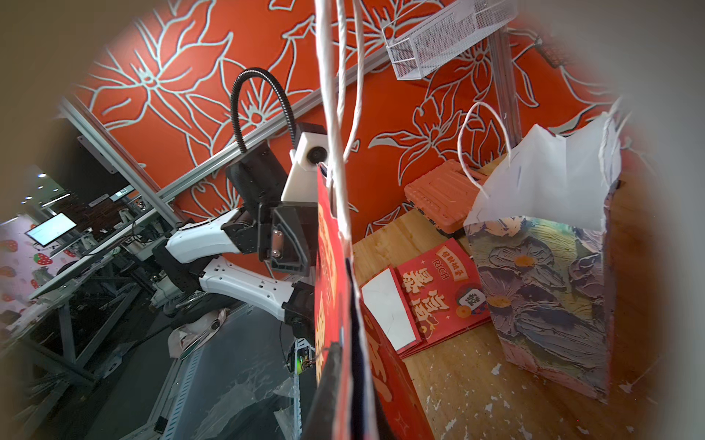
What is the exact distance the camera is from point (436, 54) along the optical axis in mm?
545

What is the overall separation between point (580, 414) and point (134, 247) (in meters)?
1.10

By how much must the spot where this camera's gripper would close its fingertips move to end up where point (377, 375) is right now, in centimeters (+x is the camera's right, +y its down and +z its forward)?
(1.3, 1.2, 0.8)

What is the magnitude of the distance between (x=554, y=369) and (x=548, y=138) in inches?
11.04

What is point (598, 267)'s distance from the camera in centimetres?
20.9

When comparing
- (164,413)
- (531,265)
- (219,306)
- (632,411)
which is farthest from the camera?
(219,306)

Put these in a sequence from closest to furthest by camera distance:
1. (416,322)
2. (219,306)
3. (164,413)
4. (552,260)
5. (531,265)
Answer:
(552,260)
(531,265)
(416,322)
(164,413)
(219,306)

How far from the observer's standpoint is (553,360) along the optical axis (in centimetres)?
31.0

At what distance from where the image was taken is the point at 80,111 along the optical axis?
1.884ft

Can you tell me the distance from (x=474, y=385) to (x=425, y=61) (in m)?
0.58

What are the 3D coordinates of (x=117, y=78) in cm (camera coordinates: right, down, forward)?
(-53.0, -29.5, 57.2)

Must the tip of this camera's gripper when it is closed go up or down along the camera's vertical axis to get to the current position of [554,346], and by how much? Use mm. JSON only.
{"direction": "down", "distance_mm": 99}

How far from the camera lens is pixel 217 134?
659mm

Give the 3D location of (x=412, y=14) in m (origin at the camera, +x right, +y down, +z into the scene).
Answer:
(0.177, -0.488, 0.642)

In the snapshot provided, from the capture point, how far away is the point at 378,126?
743 millimetres

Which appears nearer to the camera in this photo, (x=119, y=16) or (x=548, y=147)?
(x=548, y=147)

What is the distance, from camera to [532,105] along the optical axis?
720 mm

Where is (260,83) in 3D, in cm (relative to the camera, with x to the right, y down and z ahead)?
(-21.7, -31.4, 63.4)

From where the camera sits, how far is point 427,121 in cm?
76.8

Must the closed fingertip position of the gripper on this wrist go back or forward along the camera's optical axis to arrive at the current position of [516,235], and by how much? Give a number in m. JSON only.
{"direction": "forward", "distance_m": 0.158}

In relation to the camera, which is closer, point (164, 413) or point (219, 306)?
point (164, 413)

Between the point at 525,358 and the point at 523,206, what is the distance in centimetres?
19.6

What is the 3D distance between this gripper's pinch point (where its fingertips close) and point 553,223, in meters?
0.23

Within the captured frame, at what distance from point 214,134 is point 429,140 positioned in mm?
637

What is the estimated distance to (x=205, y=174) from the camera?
66.9cm

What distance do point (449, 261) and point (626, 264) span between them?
0.28 m
